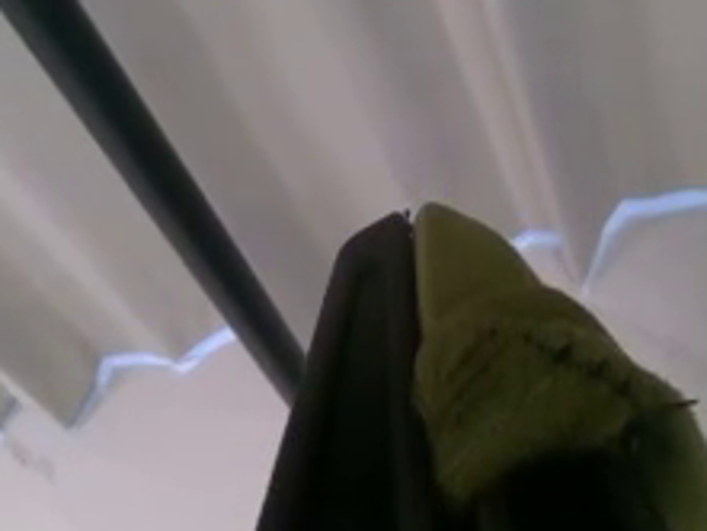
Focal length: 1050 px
Checking point [14, 81] against point [231, 523], the one with less depth is point [14, 81].
The estimated distance from point [148, 36] to point [676, 33] is 0.6 metres.
Along the camera's viewing axis, point [327, 126] is 1.2 metres out.
The distance from the camera to point [231, 87] comes out to 1.2 metres.
In this image, the depth of point [164, 318] is roughly 1.5 metres.
